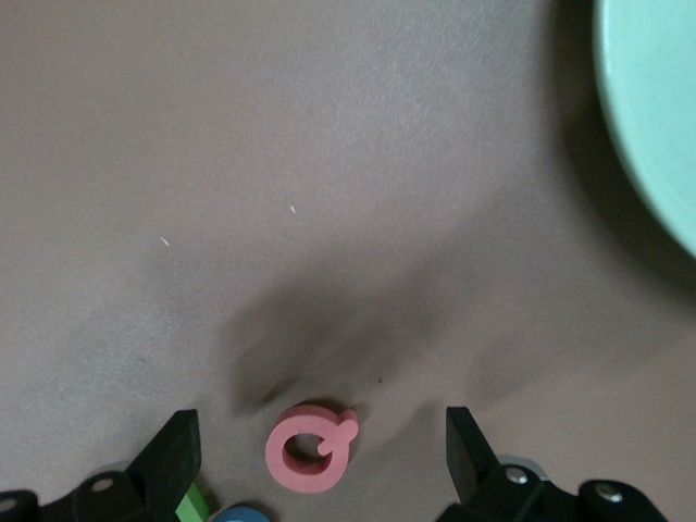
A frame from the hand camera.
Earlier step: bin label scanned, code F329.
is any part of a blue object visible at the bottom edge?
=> Yes, a bit of something blue shows at the bottom edge.
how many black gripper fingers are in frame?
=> Two black gripper fingers are in frame.
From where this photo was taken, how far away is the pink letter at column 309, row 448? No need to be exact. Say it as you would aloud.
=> Seventeen centimetres.
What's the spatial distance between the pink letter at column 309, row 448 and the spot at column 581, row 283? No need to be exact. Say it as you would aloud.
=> Twelve centimetres.
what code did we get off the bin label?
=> The bin label code was F329.
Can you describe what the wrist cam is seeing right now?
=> The camera looks down at a plain grey-beige surface with soft shadows on it. A pink ring-shaped piece lies between two black gripper fingers at the bottom, with bits of something green and something blue at the lower edge. Part of a round mint-green item shows in the top right corner.
